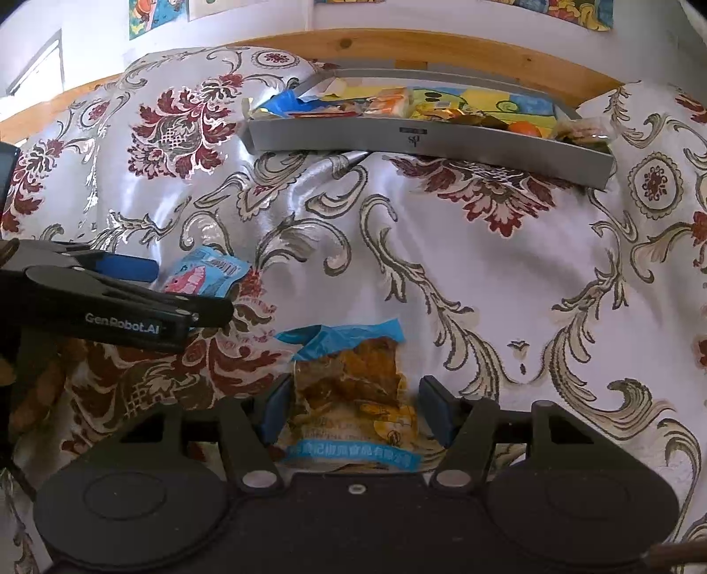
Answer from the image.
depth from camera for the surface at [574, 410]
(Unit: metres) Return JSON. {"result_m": 0.132}
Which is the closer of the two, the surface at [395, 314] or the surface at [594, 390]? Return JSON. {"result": "surface at [594, 390]"}
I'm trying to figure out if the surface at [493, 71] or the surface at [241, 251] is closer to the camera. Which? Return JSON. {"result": "surface at [241, 251]"}
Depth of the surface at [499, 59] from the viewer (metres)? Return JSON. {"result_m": 0.352}
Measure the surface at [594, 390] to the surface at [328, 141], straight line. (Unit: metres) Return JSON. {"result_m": 0.291}
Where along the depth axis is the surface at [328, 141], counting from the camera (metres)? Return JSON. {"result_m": 0.284}
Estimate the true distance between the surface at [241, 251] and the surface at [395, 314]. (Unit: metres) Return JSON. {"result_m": 0.123}
